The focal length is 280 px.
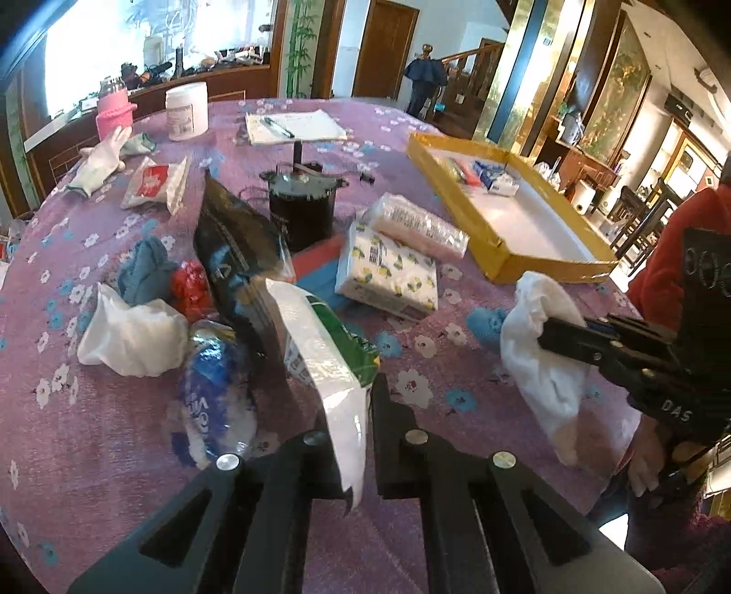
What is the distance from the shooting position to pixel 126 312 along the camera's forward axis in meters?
0.126

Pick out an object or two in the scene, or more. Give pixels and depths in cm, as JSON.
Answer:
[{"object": "black motor", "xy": [302, 206], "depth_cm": 20.3}, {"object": "pink roll pack", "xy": [416, 224], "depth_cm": 19.3}, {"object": "blue cloth", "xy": [146, 270], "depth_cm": 15.8}, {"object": "white cloth", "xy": [133, 334], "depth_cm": 12.0}, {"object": "blue-printed bag", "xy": [215, 398], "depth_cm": 11.9}, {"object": "black bag", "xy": [238, 256], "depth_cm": 13.8}]

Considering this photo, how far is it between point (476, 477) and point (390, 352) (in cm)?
12.6

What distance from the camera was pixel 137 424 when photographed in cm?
12.2

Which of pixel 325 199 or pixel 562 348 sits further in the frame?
pixel 325 199

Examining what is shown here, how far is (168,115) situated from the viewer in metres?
0.332

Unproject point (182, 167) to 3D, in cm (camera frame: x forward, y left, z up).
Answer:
(22.6, 19.5, 15.1)

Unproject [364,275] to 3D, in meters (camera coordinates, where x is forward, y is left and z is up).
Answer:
(0.174, 0.000, 0.020)

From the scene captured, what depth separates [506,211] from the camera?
355 millimetres

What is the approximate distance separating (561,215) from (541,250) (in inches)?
5.35

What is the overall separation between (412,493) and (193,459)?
0.116 m

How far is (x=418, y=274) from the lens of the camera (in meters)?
0.198

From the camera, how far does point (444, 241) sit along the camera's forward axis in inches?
7.83

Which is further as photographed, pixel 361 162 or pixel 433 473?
pixel 361 162

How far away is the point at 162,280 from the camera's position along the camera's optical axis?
167 mm

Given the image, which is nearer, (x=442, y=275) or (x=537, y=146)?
(x=442, y=275)

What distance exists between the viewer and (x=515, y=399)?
0.587 ft

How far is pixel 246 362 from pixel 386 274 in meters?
0.102
